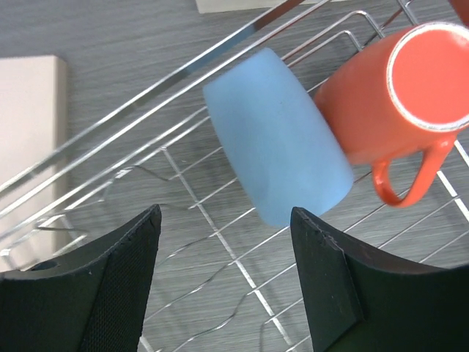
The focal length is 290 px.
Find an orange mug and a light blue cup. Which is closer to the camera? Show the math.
Orange mug: pixel (394, 103), depth ≈ 14.5 cm
Light blue cup: pixel (287, 159), depth ≈ 17.6 cm
Compare the depths: 14.5 < 17.6
Closer to the camera: orange mug
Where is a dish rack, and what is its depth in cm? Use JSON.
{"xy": [93, 192], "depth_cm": 28.4}
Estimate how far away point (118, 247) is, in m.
0.09
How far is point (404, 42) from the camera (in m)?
0.14
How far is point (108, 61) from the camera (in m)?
0.28
